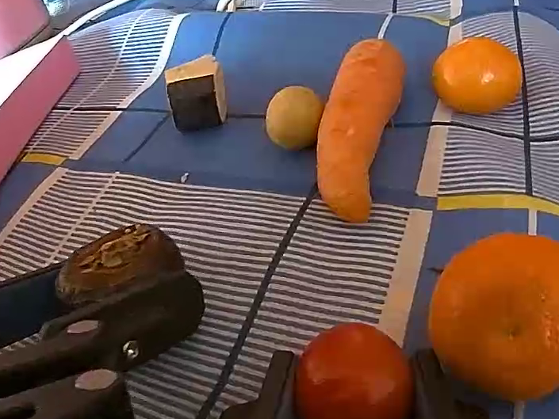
(1) What's bigger in reality, the large orange at (514, 306) or the red tomato at (355, 388)?
Solution: the large orange
(2) Which way does the carrot have to go in the picture to reach the red tomato at (355, 388)? Up or down?
Solution: down
(3) Where is the carrot relative to the large orange at (514, 306) in the image, left or right?
Solution: left
(4) Look at the red tomato at (355, 388): is the large orange at (514, 306) to its left or its right in the photo?
Solution: right
